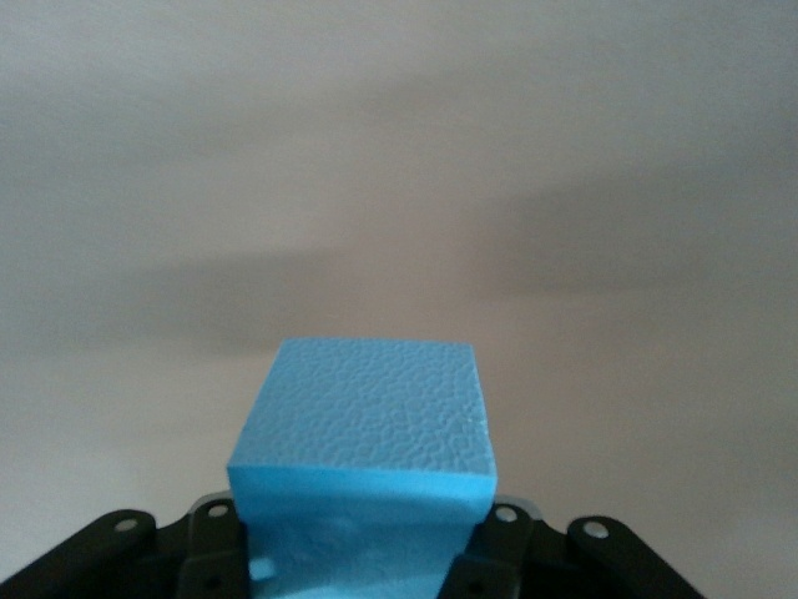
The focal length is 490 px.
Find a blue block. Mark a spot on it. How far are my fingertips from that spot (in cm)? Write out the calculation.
Where the fingertips would meet: pixel (372, 487), depth ≈ 16.4 cm
Blue block: pixel (362, 468), depth ≈ 10.2 cm
Forward = object depth - fingertip depth = 10.2 - 16.4 = -6.2 cm
Right of the fingertips ≈ 0.2 cm
Down from the fingertips ≈ -2.8 cm
Total distance = √(forward² + right² + down²) = √((-6.2)² + 0.2² + (-2.8)²) = 6.8 cm
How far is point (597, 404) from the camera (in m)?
0.351
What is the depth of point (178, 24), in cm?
21.8
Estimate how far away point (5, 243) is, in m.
0.270
